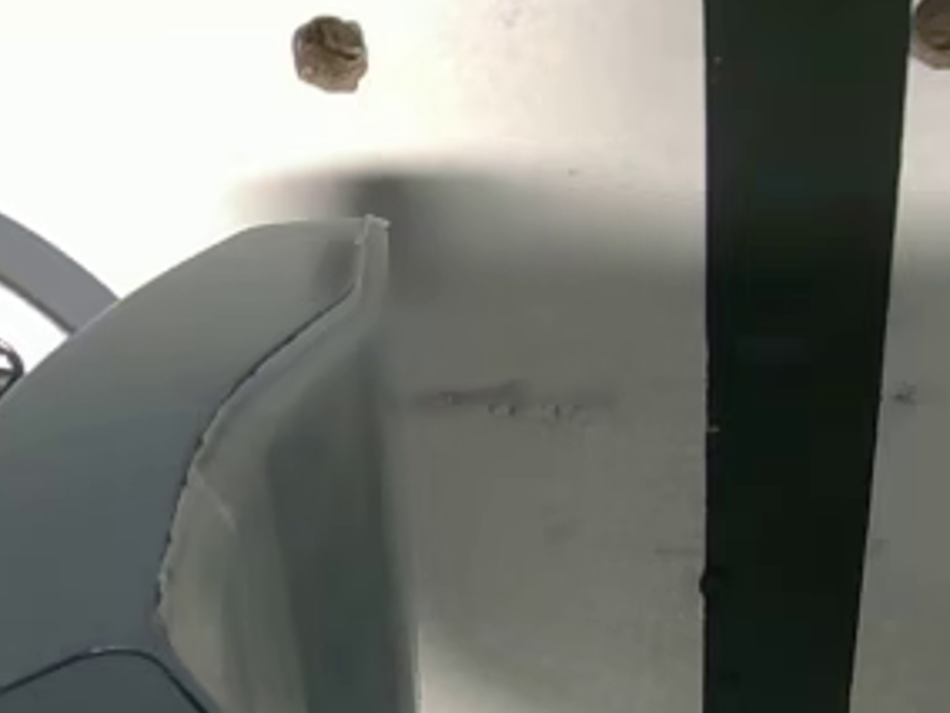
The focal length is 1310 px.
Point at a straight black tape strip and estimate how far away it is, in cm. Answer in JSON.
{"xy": [807, 8], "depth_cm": 13.1}
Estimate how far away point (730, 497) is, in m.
0.17
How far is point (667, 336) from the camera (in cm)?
15.6
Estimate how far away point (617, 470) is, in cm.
16.9
